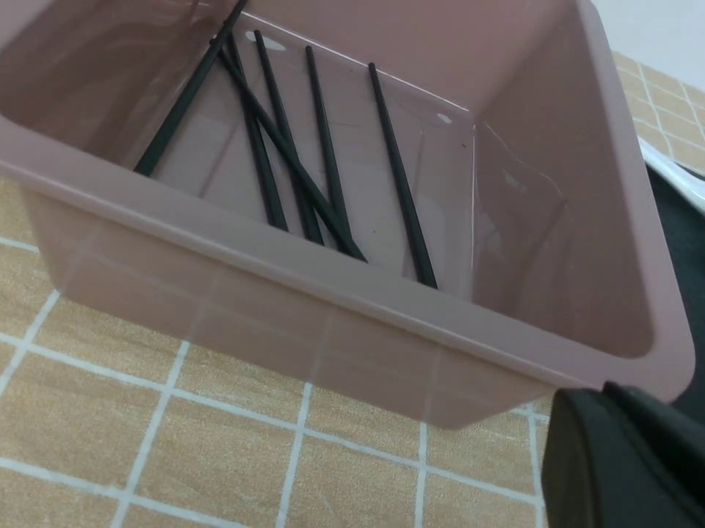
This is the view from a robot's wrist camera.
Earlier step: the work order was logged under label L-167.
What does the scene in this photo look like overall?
A pinkish, slightly see-through plastic bin sits on a tan surface and holds several thin black sticks. Part of a dark gripper shows at the lower right. A dark object with a pale edge is partly visible on the right side.
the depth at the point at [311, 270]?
0.164 m
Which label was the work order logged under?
L-167
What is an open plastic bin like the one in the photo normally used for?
It is normally used for holding and storing items.
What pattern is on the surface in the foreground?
It has a grid of pale lines on a tan background, like tiles.
